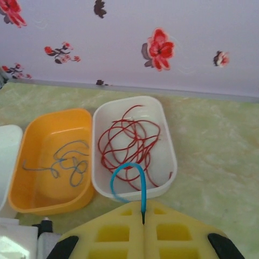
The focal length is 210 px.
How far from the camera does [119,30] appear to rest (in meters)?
0.531

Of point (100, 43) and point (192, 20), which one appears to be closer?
point (192, 20)

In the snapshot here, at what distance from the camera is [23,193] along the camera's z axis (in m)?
0.441

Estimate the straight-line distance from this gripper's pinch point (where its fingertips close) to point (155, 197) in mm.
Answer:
348

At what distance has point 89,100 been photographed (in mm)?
637

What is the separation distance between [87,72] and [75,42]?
0.102 m

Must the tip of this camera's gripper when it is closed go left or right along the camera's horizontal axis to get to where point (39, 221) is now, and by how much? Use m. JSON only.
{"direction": "left", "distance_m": 0.188}

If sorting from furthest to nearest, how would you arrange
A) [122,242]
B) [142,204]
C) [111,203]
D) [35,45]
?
1. [35,45]
2. [111,203]
3. [142,204]
4. [122,242]

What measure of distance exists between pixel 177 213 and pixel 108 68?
606mm

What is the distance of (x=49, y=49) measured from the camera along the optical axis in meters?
0.648

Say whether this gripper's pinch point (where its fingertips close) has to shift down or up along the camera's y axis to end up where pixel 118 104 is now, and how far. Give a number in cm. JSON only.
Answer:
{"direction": "up", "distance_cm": 9.9}

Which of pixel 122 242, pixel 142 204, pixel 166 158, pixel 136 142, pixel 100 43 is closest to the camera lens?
pixel 122 242

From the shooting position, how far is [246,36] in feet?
1.465

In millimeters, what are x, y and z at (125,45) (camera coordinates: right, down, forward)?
(-10, -223, 559)

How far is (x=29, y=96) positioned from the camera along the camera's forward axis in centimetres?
69.5

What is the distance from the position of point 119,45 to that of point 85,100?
190 mm

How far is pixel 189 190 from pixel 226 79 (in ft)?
1.040

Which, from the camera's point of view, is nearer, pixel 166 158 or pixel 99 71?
pixel 166 158

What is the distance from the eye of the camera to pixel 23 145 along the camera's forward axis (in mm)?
481

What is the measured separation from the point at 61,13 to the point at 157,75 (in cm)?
29.8

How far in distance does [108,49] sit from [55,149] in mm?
304

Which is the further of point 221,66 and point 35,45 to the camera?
point 35,45

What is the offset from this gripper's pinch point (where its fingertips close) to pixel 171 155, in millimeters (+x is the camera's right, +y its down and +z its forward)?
(76, 14, 314)

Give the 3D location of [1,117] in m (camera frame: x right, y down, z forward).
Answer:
(-0.390, -0.035, 0.654)

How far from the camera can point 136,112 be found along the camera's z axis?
541 mm

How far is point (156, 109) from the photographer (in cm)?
51.1

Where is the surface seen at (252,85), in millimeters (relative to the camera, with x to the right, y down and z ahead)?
(324, -116, 534)
